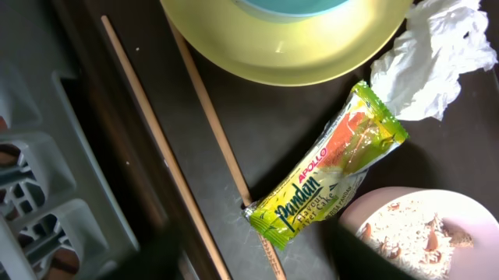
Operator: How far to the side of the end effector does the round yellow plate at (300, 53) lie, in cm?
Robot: 4 centimeters to the right
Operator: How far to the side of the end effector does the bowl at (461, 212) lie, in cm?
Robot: 15 centimeters to the right
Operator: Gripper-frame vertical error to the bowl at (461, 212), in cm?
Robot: 5 centimeters down
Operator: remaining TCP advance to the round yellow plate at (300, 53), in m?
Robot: 0.12 meters
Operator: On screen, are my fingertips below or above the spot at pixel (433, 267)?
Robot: above
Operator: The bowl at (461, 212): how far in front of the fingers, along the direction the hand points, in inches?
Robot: 3 inches
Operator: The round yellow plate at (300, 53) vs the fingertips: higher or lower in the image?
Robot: higher
